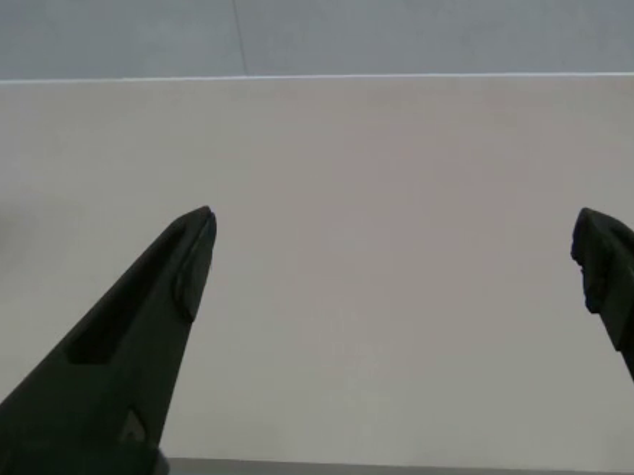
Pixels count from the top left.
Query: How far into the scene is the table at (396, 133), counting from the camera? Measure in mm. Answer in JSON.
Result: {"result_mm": 480}
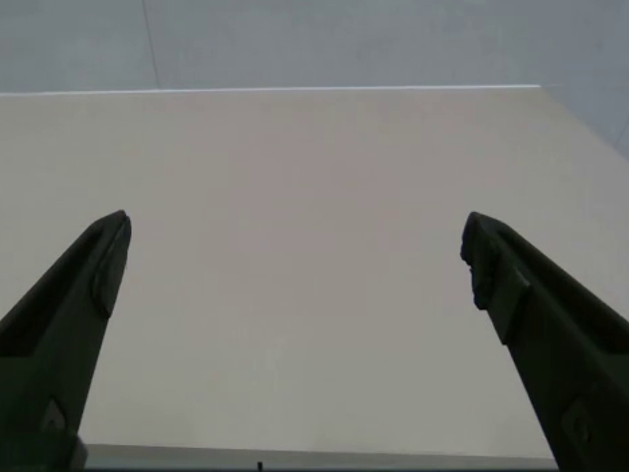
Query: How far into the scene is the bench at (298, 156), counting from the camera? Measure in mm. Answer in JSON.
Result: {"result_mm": 468}
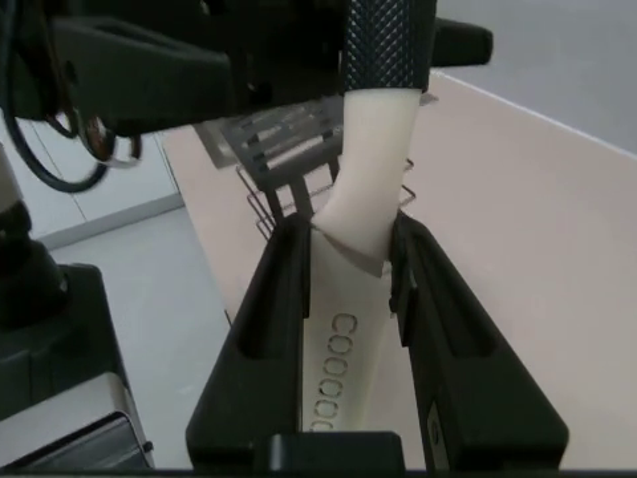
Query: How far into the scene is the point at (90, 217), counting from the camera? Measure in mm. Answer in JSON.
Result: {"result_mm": 1664}
